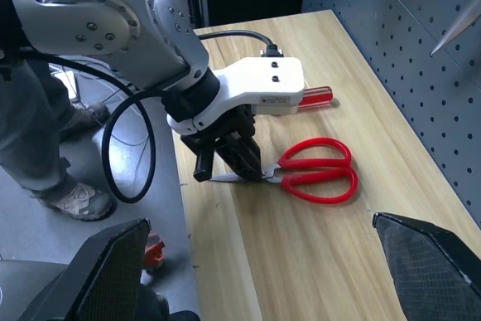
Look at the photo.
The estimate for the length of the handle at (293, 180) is 0.072 metres.
